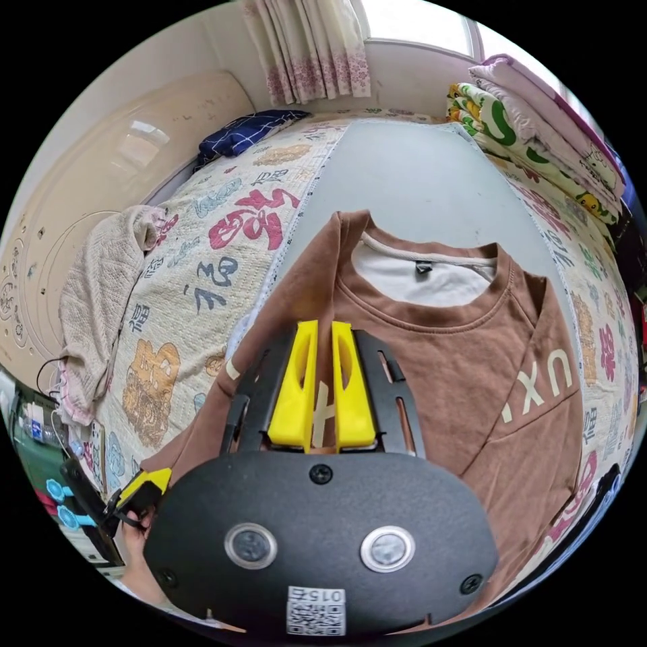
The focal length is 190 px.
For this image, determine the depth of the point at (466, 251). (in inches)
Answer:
8.4 inches from the camera.
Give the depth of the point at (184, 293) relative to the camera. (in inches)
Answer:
About 12.7 inches from the camera.
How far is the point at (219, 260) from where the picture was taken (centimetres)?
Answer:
The depth is 32.4 centimetres.
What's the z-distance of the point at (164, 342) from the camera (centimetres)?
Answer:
Roughly 29.9 centimetres.
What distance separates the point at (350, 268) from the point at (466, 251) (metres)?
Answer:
0.177 metres
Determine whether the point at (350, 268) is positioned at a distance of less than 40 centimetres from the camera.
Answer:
Yes
